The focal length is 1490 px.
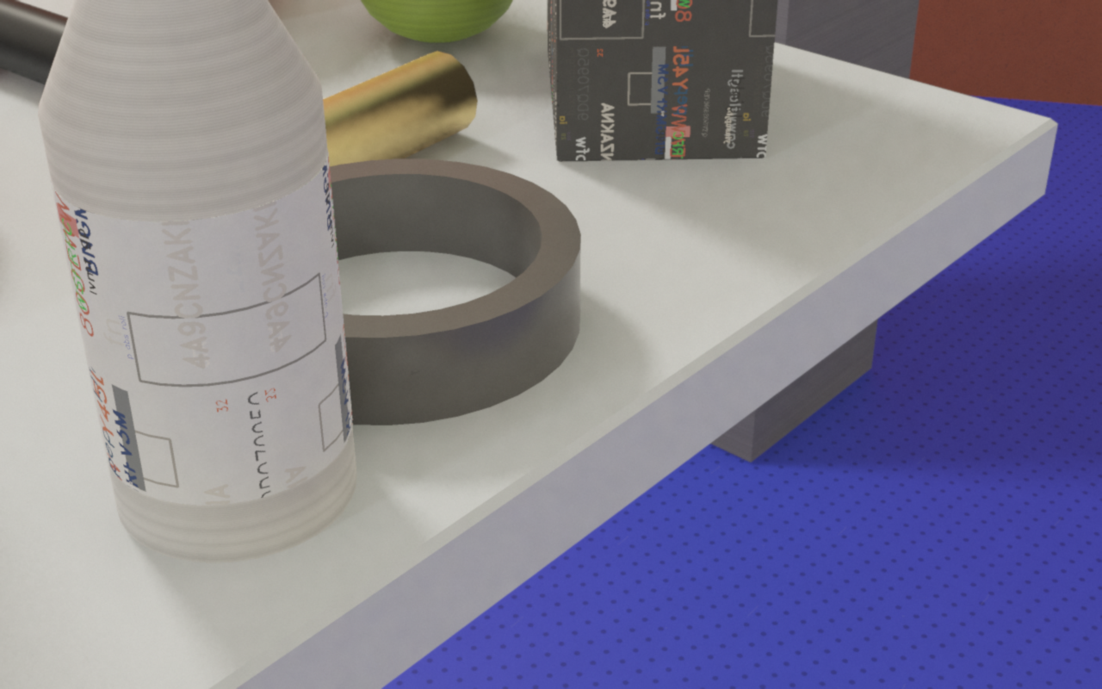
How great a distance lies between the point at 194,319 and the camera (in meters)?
0.274

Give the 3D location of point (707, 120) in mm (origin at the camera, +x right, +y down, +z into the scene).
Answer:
(49, -70, 463)

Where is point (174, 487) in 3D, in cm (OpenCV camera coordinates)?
(-7.5, 2.8, 29.5)

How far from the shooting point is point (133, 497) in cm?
30.3

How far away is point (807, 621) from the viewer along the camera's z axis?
158.2cm

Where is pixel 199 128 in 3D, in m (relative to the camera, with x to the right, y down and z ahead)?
(-0.061, -0.037, 0.258)

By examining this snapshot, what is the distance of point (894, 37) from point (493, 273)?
4.630 feet

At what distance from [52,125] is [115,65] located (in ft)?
0.060

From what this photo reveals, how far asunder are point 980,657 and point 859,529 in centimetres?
22.7

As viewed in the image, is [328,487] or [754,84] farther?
[754,84]

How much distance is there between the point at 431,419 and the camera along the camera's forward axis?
0.348 meters

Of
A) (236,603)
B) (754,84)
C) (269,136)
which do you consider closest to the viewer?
(269,136)

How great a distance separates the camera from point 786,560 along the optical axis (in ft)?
5.470

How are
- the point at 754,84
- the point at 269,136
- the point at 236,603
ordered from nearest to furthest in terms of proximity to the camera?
the point at 269,136
the point at 236,603
the point at 754,84

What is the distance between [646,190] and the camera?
1.482 ft

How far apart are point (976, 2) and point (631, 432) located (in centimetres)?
256.5

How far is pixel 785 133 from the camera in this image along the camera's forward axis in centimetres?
48.7

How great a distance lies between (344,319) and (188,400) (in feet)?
0.207

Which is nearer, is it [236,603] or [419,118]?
[236,603]

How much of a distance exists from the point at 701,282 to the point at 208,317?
166mm

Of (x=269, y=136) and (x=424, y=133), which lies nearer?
(x=269, y=136)

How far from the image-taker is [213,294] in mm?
273

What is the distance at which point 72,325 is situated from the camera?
0.385m
